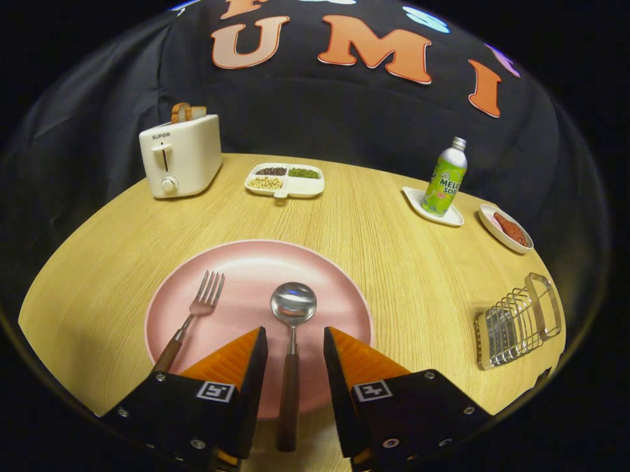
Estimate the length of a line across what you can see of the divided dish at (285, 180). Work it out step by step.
Physical size ≈ 15.9 cm
Edge pixels: (245, 180), (323, 180)
Size in pixels = 323 − 245 = 78 px
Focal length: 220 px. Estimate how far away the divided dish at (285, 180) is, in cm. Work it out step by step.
Depth = focal length × physical size / size in pixels = 220 × 15.9 / 78 = 44.8 cm
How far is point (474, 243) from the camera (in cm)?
31.5
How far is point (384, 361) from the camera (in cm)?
9.2
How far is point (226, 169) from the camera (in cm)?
49.4
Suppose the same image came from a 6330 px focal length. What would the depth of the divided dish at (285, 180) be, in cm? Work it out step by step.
Depth = focal length × physical size / size in pixels = 6330 × 15.9 / 78 = 1290.3 cm
